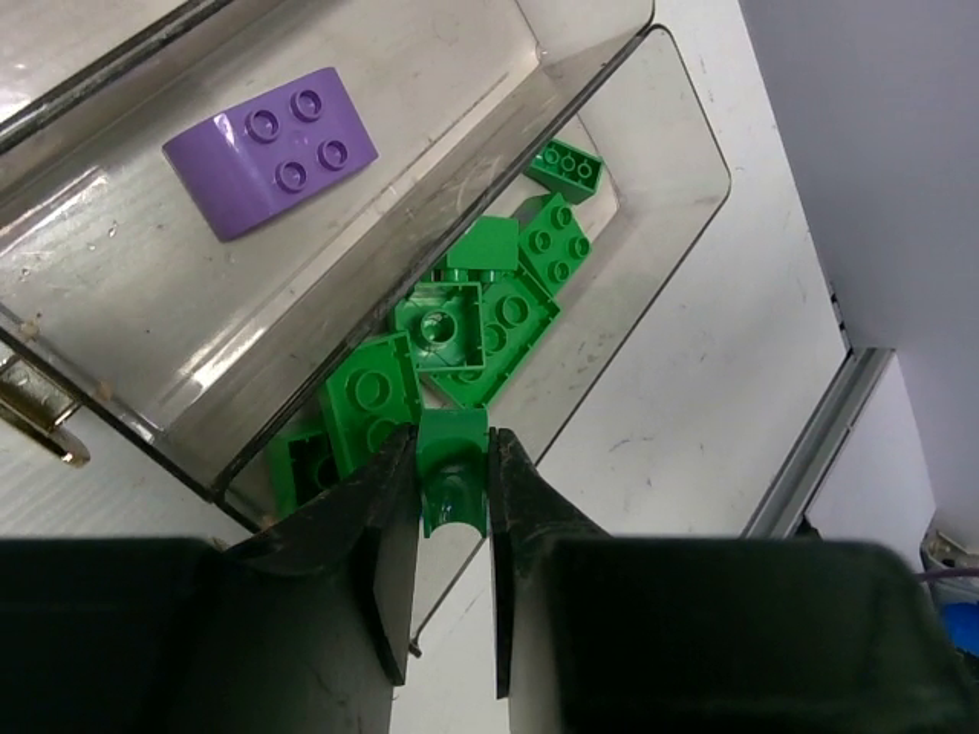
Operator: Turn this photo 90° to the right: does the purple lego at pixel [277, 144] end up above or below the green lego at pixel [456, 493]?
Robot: above
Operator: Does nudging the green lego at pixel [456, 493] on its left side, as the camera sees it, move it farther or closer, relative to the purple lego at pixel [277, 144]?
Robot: farther
